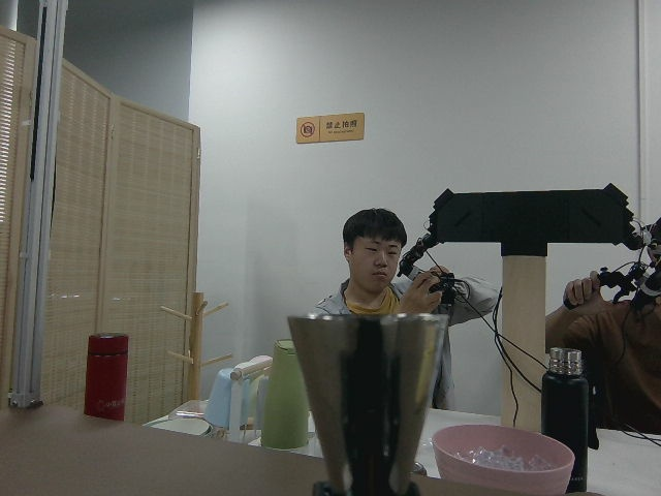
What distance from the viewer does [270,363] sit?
3.000ft

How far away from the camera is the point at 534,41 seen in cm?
237.2

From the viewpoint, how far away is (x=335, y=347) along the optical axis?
4.77 inches

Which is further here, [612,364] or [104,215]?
[104,215]

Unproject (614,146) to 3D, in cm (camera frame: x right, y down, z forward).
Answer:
(131.6, -48.6, 222.9)

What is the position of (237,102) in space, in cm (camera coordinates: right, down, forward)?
(-56.7, -89.1, 289.6)

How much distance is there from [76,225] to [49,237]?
0.76 m

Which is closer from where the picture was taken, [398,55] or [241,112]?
[398,55]

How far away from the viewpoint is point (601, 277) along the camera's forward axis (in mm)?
1230

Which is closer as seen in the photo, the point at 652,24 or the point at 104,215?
the point at 104,215

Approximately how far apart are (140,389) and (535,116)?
214.5cm

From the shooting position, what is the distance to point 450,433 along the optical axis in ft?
2.54

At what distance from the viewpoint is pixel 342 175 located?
8.682ft

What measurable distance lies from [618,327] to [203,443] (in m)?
1.34

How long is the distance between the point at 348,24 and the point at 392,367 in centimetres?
289.0

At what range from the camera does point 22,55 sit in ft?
4.22

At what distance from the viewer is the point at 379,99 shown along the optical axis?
8.560 ft

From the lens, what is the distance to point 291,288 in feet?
8.83

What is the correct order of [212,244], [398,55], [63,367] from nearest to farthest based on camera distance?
[63,367] → [398,55] → [212,244]

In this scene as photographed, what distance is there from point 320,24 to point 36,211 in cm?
235.1

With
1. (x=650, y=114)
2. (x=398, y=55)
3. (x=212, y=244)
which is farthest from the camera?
(x=212, y=244)

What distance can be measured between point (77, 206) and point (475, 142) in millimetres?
1832

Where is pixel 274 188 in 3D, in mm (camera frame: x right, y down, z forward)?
(-328, -358, 2771)
